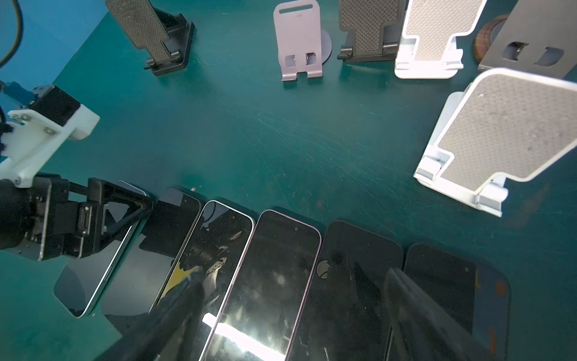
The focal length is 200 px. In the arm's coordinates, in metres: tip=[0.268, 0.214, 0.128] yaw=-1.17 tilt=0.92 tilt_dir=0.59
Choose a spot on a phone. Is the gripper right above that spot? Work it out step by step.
Phone: pixel (139, 280)
Where the gripper would land: (316, 273)
Gap right in the picture: about -0.207 m
Gap up in the picture: about -0.007 m
Picture right, in the arm's axes = (cos(yaw), sin(yaw)) = (cos(-1.17), sin(-1.17)) = (0.390, -0.921)
Picture up, in the arm's axes = (-sin(yaw), cos(yaw)) = (0.921, 0.390)
Move = gap right * picture right + gap up * picture up = -0.207 * (0.390, -0.921) + (-0.007) * (0.921, 0.390) = (-0.087, 0.188) m
New position = tip + move = (0.268, 0.214) + (-0.087, 0.188) = (0.181, 0.402) m
Distance to move = sqrt((-0.087)^2 + 0.188^2) = 0.207 m
Lined up (within 0.02 m)? 0.207 >= 0.02, so no
